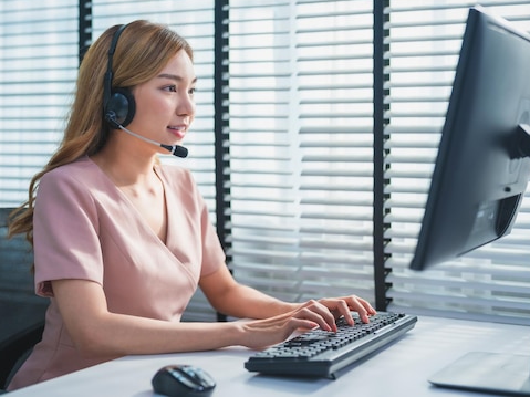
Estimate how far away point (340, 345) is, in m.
1.363
